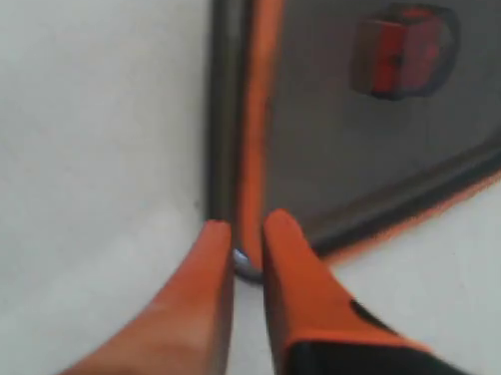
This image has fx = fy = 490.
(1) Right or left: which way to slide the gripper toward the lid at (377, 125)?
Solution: right
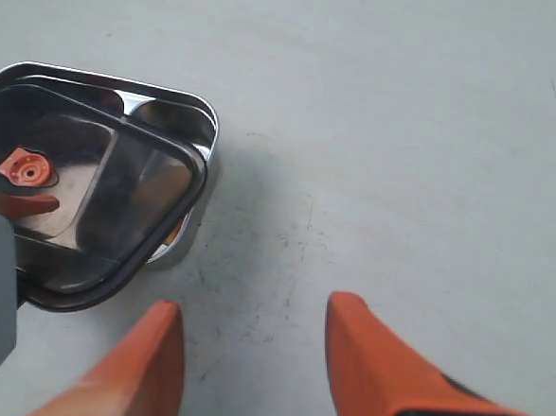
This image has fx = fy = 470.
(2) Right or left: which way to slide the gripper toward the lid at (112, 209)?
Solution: left
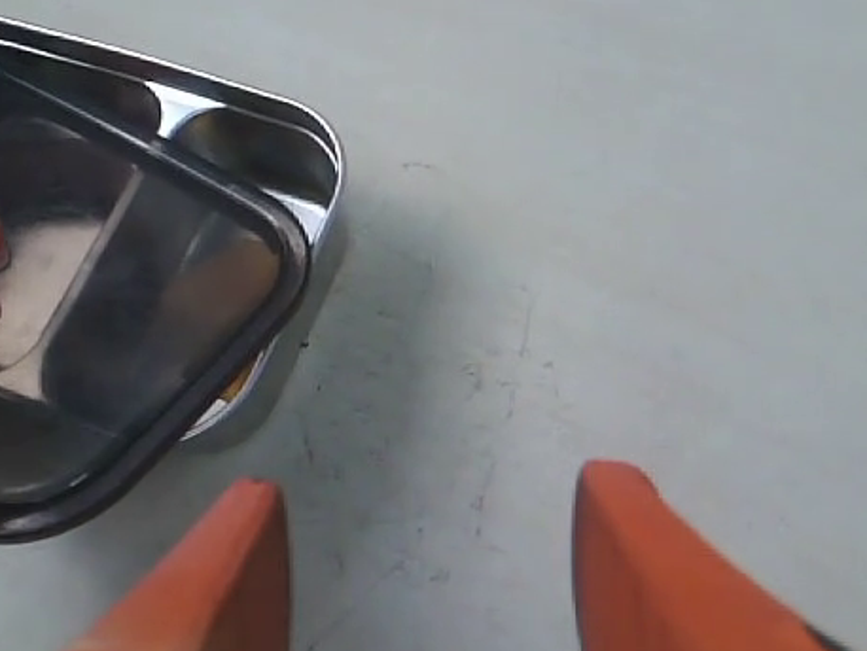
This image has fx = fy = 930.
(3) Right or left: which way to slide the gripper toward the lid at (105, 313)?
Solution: left
